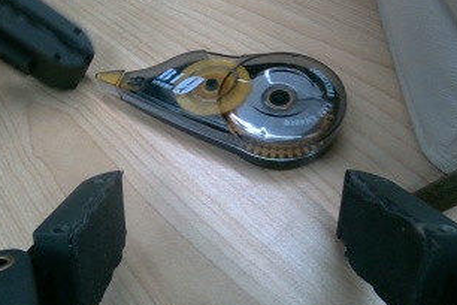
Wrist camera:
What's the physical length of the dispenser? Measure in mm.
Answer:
83 mm.
